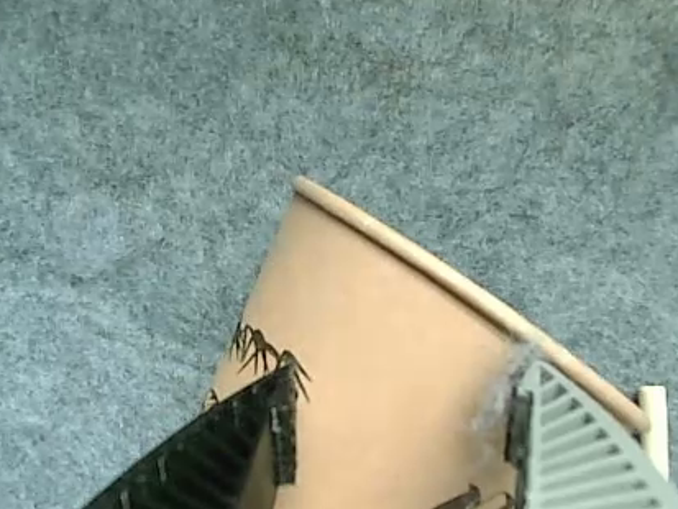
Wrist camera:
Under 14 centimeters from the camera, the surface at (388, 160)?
no
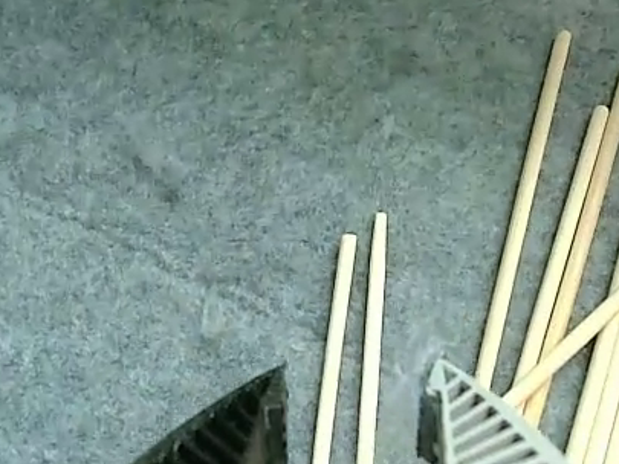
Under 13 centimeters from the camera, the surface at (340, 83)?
no
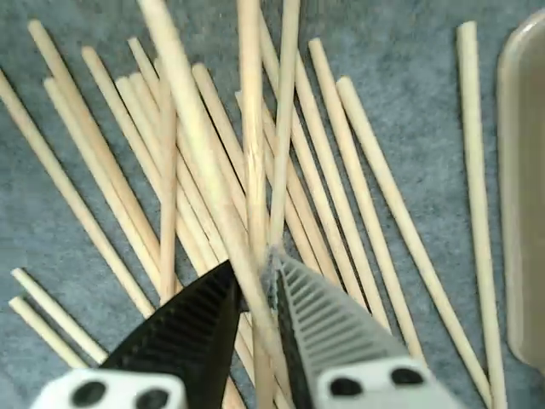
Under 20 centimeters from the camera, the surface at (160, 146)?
yes
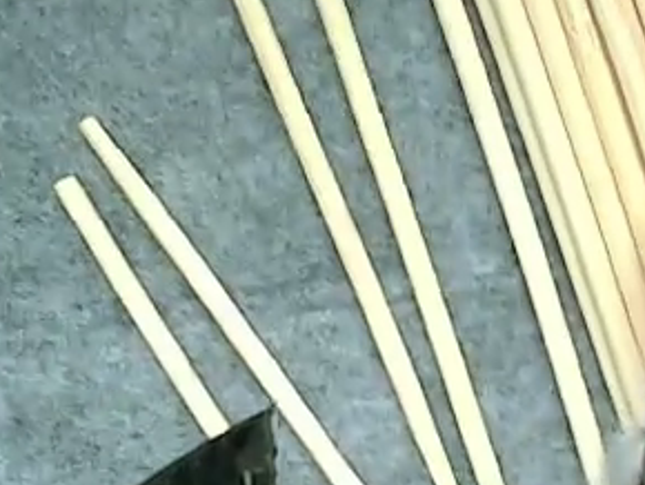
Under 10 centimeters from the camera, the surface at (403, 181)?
no
